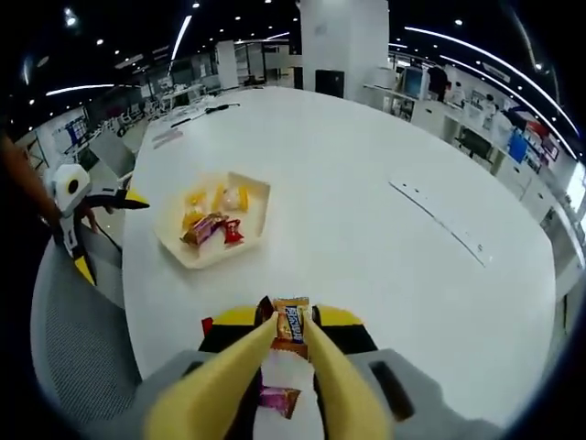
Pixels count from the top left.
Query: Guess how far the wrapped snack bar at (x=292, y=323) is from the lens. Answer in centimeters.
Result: About 11.6 cm from the camera.
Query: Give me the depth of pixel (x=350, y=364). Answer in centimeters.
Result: Pixel (x=350, y=364) sits about 5.0 cm away.
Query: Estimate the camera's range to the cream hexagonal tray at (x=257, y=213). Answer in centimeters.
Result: Estimated at 33.0 cm.
